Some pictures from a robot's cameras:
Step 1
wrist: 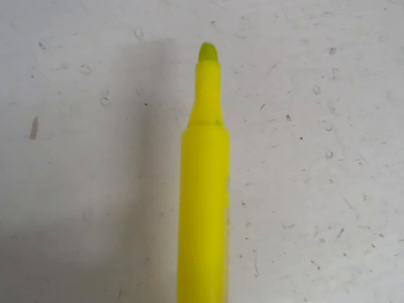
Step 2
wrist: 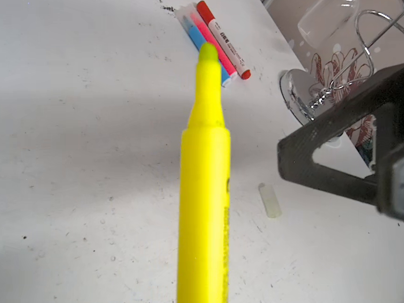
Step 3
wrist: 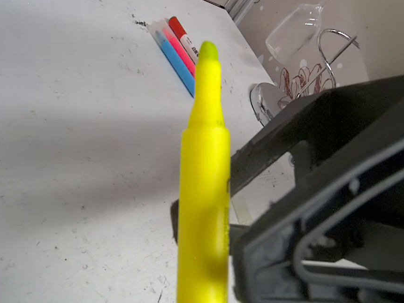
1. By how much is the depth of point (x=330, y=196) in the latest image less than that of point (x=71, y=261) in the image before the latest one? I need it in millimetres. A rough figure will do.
144 mm
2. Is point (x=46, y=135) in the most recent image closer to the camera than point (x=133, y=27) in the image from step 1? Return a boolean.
false
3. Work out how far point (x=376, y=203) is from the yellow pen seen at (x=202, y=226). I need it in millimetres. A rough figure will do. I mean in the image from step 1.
100 mm
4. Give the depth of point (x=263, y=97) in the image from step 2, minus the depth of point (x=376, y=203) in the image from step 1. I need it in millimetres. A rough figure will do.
373 mm
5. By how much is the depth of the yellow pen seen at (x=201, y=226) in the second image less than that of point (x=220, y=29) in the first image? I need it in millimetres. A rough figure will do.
62 mm
